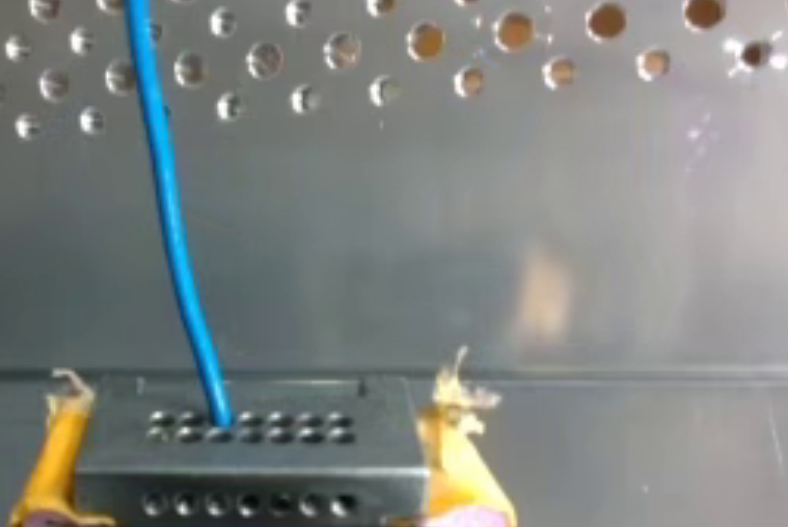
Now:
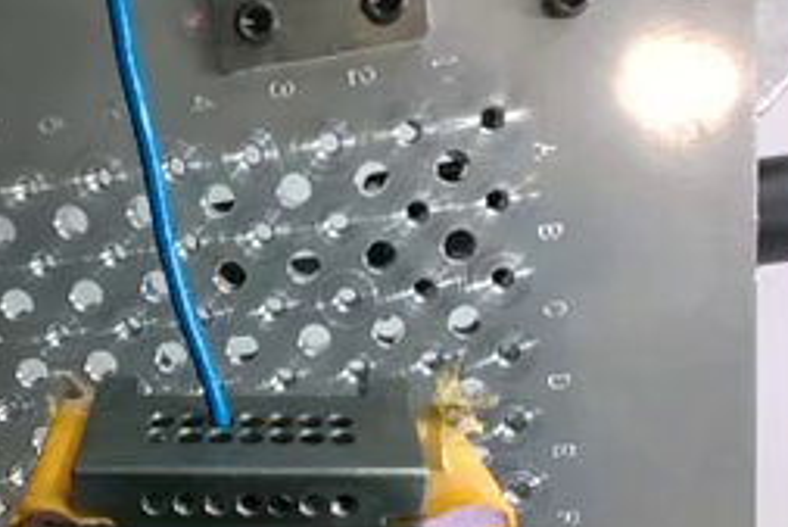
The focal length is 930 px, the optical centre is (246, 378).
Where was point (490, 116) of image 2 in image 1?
out of view
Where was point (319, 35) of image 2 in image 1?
out of view
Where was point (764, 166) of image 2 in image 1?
out of view
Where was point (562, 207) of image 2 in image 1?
out of view
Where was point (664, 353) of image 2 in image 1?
out of view
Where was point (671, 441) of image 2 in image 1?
out of view
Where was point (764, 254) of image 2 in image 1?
out of view
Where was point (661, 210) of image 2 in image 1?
out of view
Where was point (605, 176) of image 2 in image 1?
out of view
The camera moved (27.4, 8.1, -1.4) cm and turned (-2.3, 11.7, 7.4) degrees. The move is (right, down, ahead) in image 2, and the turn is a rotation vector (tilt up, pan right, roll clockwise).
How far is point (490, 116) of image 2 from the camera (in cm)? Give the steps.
Same point in image 1: out of view, so can't triangulate
Depth by eye ≈ 23.2 cm
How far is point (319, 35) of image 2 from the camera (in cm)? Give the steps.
Same point in image 1: out of view, so can't triangulate
Depth by eye ≈ 22.8 cm
